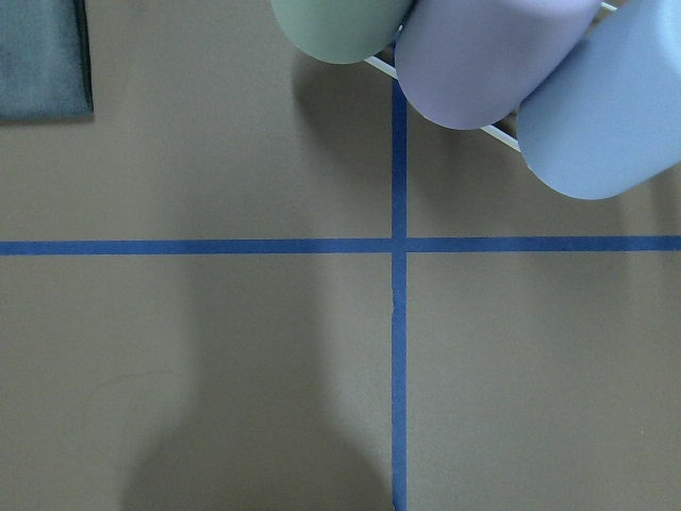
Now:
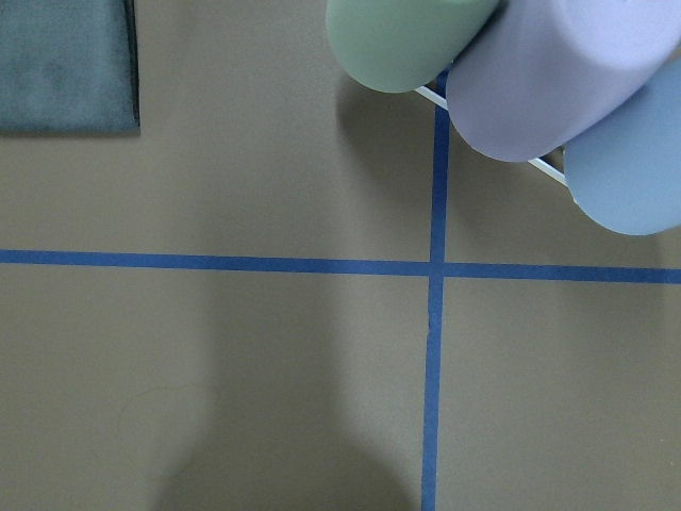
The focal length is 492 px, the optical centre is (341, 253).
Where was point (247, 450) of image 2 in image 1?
[215, 436]
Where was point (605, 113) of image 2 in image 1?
[548, 71]
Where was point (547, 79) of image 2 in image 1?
[482, 35]
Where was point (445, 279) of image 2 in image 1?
[407, 255]
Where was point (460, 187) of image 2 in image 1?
[419, 161]
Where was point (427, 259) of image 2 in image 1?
[389, 235]
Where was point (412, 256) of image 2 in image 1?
[374, 232]
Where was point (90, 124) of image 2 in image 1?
[42, 109]
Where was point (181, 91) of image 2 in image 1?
[133, 73]
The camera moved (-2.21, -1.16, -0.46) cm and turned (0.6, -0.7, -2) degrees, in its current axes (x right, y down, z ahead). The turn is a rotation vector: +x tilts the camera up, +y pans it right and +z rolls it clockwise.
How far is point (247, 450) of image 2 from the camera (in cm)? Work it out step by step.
Match in image 1: (215, 436)
Lens distortion: small
Without the rotation = (215, 436) rotated by (-0.6, 0.7, 2) degrees = (215, 437)
Disparity in x = 215 - 247 = -32 px
Pixels from centre = 215 - 341 = -126 px
Depth = (focal length × move right - pixels from centre × move ahead) / disparity = (492 × (-2.21) - (-126) × (-0.46)) / (-32) = (-1087.32 - 57.96) / (-32) = -1145.28 / (-32) = 35.8 cm
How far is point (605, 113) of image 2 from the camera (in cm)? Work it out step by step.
Match in image 1: (548, 71)
Lens distortion: small
Without the rotation = (548, 71) rotated by (-0.6, 0.7, 2) degrees = (560, 83)
Disparity in x = 560 - 605 = -45 px
Pixels from centre = 560 - 341 = 219 px
Depth = (focal length × move right - pixels from centre × move ahead) / disparity = (492 × (-2.21) - 219 × (-0.46)) / (-45) = (-1087.32 - (-100.74)) / (-45) = -986.58 / (-45) = 21.9 cm
